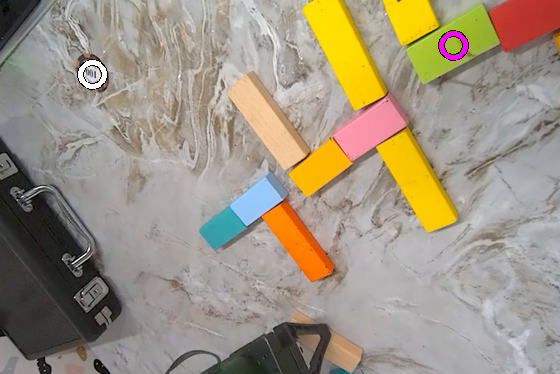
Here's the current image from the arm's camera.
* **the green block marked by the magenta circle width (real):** 3cm.
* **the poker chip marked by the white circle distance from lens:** 44cm.
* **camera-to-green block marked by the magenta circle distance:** 30cm.
